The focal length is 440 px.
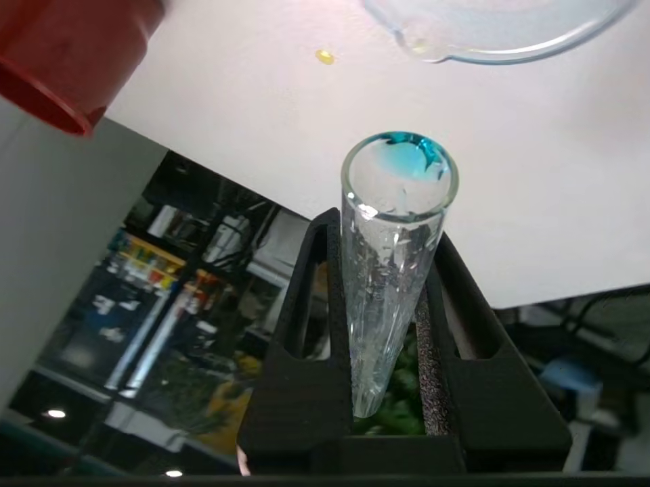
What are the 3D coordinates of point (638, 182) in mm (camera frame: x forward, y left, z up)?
(211, -157, 31)

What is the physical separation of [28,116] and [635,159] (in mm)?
618

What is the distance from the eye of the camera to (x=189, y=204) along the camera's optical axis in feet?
5.474

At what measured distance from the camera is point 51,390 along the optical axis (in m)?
4.078

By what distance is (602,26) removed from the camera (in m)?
0.112

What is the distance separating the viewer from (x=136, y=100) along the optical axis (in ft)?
1.413

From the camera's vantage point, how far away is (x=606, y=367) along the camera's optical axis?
1.692m

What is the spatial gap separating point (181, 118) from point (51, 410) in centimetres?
458.1

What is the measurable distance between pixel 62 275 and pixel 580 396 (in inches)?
86.04

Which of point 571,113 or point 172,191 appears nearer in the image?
point 571,113

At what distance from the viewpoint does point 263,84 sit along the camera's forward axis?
0.297 meters

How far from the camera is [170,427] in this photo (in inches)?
130.36

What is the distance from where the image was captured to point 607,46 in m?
0.158

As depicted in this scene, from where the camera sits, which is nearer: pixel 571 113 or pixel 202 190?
pixel 571 113

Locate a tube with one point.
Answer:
[394,257]

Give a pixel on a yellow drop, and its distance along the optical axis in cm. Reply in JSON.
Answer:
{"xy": [325, 56], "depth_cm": 24.0}

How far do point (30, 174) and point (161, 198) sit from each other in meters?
1.146

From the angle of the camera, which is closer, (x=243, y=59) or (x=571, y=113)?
(x=571, y=113)

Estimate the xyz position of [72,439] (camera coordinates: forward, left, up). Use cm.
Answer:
(389.4, 221.9, -172.9)

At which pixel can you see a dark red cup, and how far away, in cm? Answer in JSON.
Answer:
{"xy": [48, 57], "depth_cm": 21.5}
